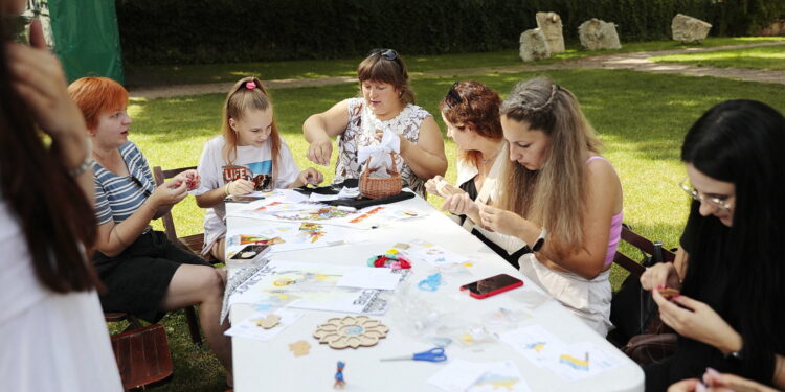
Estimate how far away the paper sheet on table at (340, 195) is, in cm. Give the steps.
Opposite edges: (308, 199), (358, 190)
Physical size ≈ 28.9 cm
Apparent size = √((358 − 308)² + (199 − 190)²) = 51 px
Focal length ≈ 620 px
Distance from the camera = focal length × physical size ÷ apparent size = 620 × 28.9 ÷ 51 = 351.3 cm
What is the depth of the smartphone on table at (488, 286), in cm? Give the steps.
Opposite edges: (460, 288), (523, 282)
Physical size ≈ 21.8 cm
Apparent size = √((523 − 460)² + (288 − 282)²) = 63 px
Distance from the camera = focal length × physical size ÷ apparent size = 620 × 21.8 ÷ 63 = 214.5 cm
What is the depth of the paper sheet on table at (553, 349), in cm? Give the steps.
Opposite edges: (502, 333), (616, 367)
Physical size ≈ 32.1 cm
Apparent size = √((616 − 502)² + (367 − 333)²) = 119 px
Distance from the camera = focal length × physical size ÷ apparent size = 620 × 32.1 ÷ 119 = 167.2 cm
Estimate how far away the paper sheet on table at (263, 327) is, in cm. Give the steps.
Opposite edges: (227, 330), (297, 319)
Physical size ≈ 21.4 cm
Apparent size = √((297 − 227)² + (330 − 319)²) = 71 px
Distance from the camera = focal length × physical size ÷ apparent size = 620 × 21.4 ÷ 71 = 186.9 cm
